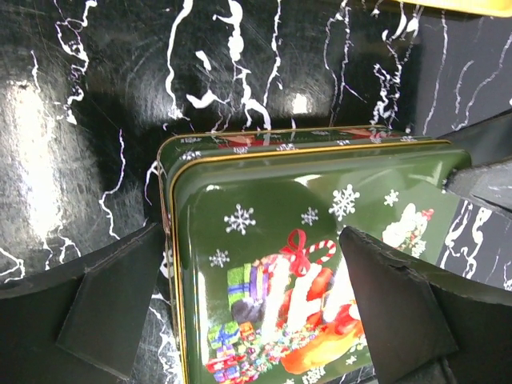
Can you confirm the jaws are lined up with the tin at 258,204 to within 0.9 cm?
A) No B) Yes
A

